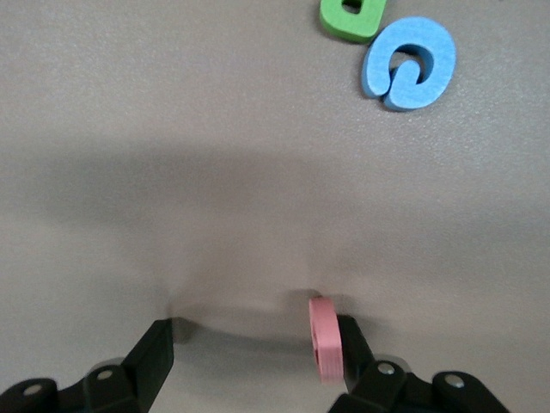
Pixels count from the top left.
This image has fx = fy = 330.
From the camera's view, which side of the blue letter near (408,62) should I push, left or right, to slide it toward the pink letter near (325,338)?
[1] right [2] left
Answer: 1
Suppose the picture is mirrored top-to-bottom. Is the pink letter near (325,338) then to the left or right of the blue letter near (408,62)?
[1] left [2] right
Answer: 1
